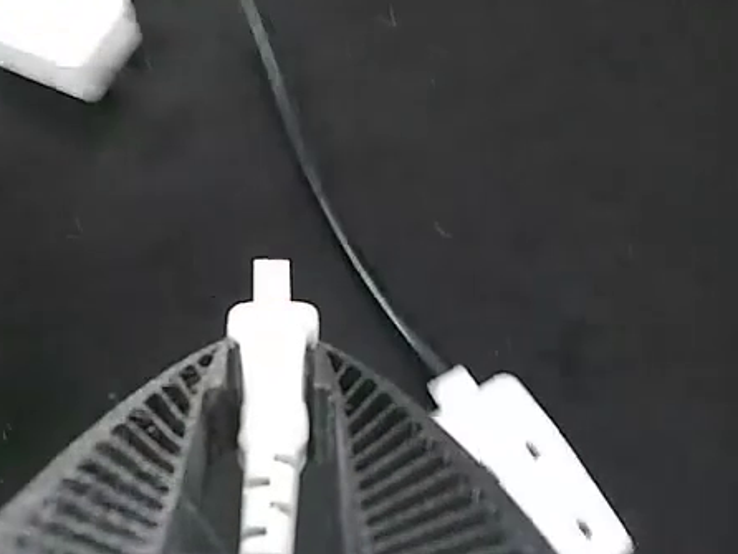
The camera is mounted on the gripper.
Let me know the depth of the outlet socket at (533, 472).
A. 39.3 centimetres
B. 19.4 centimetres
B
Nearer to camera: pixel (14, 453), or pixel (510, 48)?
A. pixel (14, 453)
B. pixel (510, 48)
A
Compared with pixel (464, 149), is pixel (518, 480) farther from the camera?
A. No
B. Yes
A
At what distance from the camera does pixel (515, 119) appear?
A. 23.3 centimetres
B. 13.8 centimetres
A
I'd like the distance from the camera to pixel (101, 53).
A. 4.0 centimetres
B. 21.2 centimetres
C. 7.0 centimetres
D. 12.2 centimetres
B
